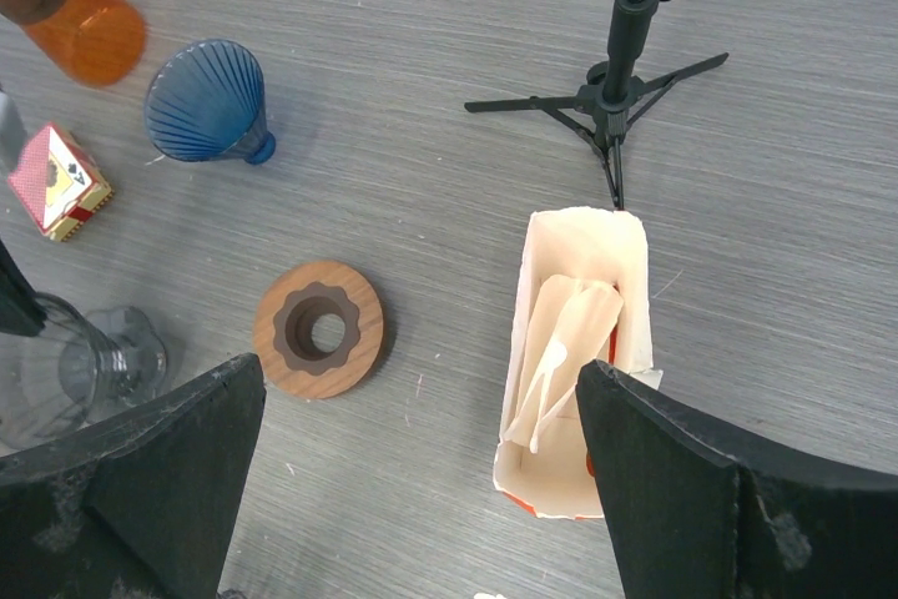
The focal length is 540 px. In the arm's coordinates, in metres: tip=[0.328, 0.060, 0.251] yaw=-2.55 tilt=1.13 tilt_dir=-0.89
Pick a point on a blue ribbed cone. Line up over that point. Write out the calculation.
Blue ribbed cone: at (203, 112)
Where the gripper would land: (489, 415)
Offset right in the picture ≈ -0.209 m
Offset up in the picture ≈ 0.228 m
Picture right, in the arm's axes = (cos(yaw), sin(yaw)) = (cos(-2.55), sin(-2.55)) = (-0.830, -0.558)
Picture up, in the arm's axes = (-sin(yaw), cos(yaw)) = (0.558, -0.830)
Move = offset right · picture right + offset up · picture up = -0.209 · (-0.830, -0.558) + 0.228 · (0.558, -0.830) = (0.301, -0.073) m
New position = tip + move = (0.328, 0.060) + (0.301, -0.073) = (0.629, -0.013) m
Distance to move = √(0.301² + (-0.073)²) = 0.310 m
Lined up before the move (within 0.02 m)? 0.310 ≥ 0.02, so no
